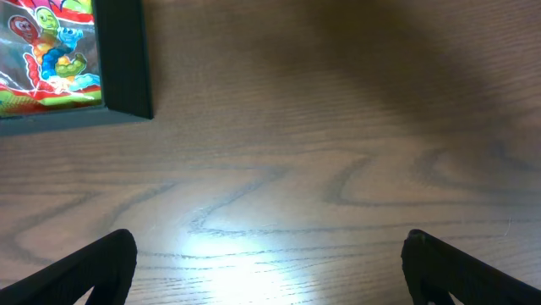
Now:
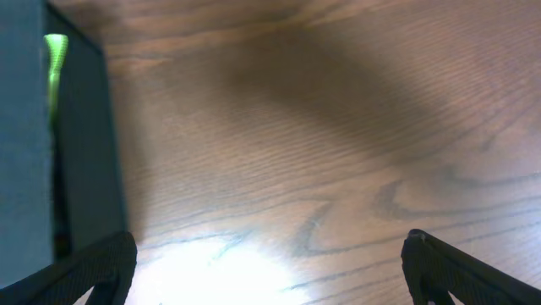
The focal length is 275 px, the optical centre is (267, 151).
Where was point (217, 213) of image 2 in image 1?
[259, 148]
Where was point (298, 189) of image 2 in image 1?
[340, 139]
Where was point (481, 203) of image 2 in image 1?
[527, 187]
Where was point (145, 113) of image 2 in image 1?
[205, 43]
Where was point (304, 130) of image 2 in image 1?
[356, 82]
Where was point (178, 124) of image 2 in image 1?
[235, 58]
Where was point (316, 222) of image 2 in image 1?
[351, 173]
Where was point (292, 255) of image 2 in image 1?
[323, 200]
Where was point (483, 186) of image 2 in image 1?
[534, 170]
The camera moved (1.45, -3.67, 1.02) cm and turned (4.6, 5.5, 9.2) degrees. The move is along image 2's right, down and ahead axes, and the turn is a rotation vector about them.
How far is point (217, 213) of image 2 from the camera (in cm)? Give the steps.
In image 1: (259, 148)
Lens distortion: small
With the camera's turn undone = (259, 148) rotated by (-4.6, -5.5, -9.2) degrees = (234, 174)
Disparity in y = 174 − 213 = -39 px
Pixels from centre = 174 − 151 = 23 px
Depth = (focal length × move down − pixels from centre × move ahead) ÷ disparity = (275 × (-3.67) − 23 × 1.02) ÷ (-39) = (-1009.25 − 23.46) ÷ (-39) = -1032.71 ÷ (-39) = 26.5 cm
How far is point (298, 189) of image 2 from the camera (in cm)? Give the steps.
In image 1: (340, 139)
Lens distortion: small
With the camera's turn undone = (340, 139) rotated by (-4.6, -5.5, -9.2) degrees = (311, 152)
Disparity in y = 152 − 189 = -37 px
Pixels from centre = 152 − 151 = 1 px
Depth = (focal length × move down − pixels from centre × move ahead) ÷ disparity = (275 × (-3.67) − 1 × 1.02) ÷ (-37) = (-1009.25 − 1.02) ÷ (-37) = -1010.27 ÷ (-37) = 27.3 cm
